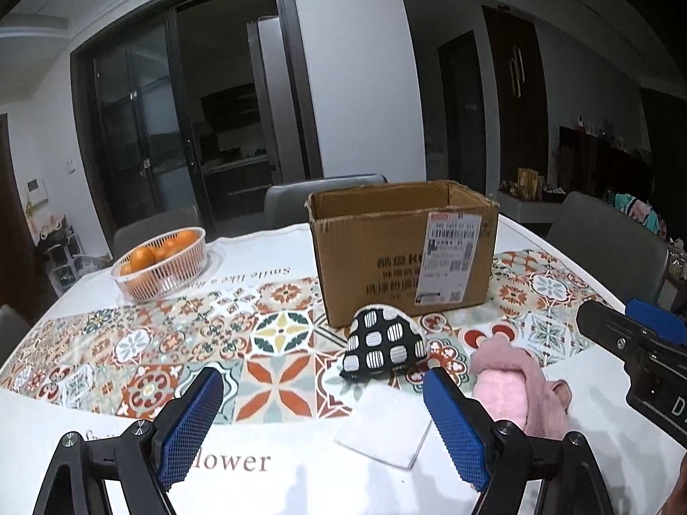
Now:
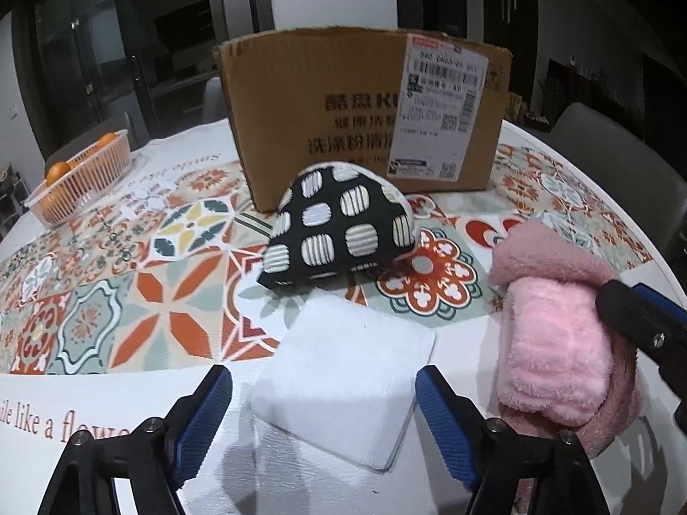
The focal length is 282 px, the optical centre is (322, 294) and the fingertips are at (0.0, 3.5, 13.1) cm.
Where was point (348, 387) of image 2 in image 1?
[389, 430]
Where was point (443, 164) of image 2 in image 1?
[452, 292]
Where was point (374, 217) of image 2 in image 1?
[405, 342]
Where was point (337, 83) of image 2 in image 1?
[384, 250]
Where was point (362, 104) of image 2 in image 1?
[400, 262]
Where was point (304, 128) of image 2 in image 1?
[364, 278]
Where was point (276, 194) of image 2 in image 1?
[344, 318]
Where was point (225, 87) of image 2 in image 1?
[317, 251]
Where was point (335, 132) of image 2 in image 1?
[383, 280]
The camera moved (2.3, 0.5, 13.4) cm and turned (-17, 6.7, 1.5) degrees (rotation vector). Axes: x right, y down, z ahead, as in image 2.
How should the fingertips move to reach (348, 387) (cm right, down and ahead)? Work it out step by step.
Same point in image 1: (389, 430)
Lens distortion: too large to triangulate
Depth by eye ≈ 13.4 cm
Right of the camera ≈ 1.3 cm
Down from the camera ≈ 4.6 cm
From the fingertips = (right, down, depth) − fingertips = (1.3, 4.6, 13.4) − (0.0, 3.5, 13.1) = (1.3, 1.1, 0.3) cm
Between the fingers? maybe
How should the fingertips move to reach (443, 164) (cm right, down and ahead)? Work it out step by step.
Same point in image 1: (452, 292)
Lens distortion: too large to triangulate
Depth by eye ≈ 21.3 cm
Right of the camera ≈ 10.6 cm
Down from the camera ≈ -11.4 cm
From the fingertips = (right, down, depth) − fingertips = (10.6, -11.4, 21.3) − (0.0, 3.5, 13.1) = (10.6, -14.9, 8.2) cm
Between the fingers? no
